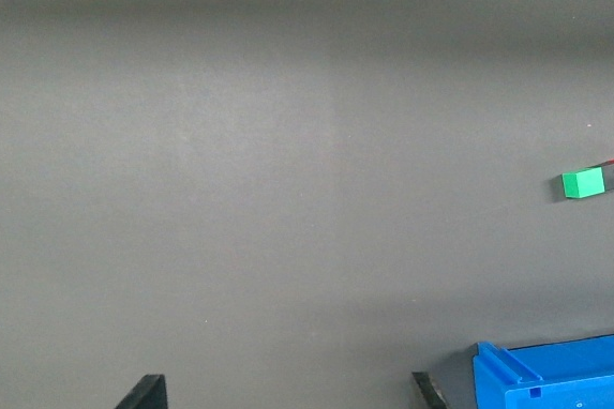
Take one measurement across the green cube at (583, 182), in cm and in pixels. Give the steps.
Physical span ≈ 3.6 cm
Edges: (581, 170), (586, 196)
Span in the image = √((586 - 581)² + (196 - 170)²) = 26 px
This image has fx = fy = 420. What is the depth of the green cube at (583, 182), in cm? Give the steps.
Distance from the camera = focal length · physical span / span in the image = 420 · 3.6 / 26 = 58.2 cm
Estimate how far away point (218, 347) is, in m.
0.619
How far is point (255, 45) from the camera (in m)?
0.575
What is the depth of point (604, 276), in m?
0.618
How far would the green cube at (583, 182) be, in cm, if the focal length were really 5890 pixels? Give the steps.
Distance from the camera = focal length · physical span / span in the image = 5890 · 3.6 / 26 = 815.5 cm
